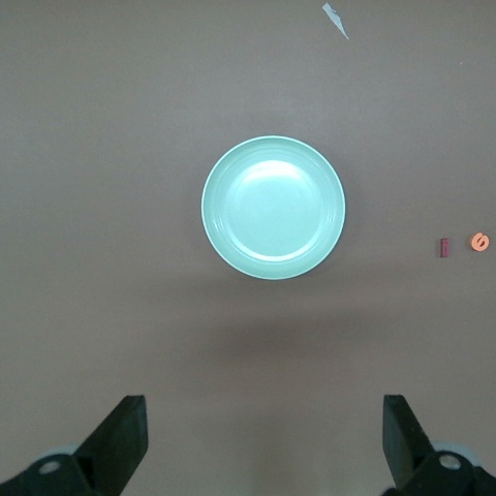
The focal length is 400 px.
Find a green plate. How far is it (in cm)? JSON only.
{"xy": [273, 202], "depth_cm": 57.0}
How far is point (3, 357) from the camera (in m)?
0.605
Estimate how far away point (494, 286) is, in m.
0.600
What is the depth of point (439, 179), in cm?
57.3
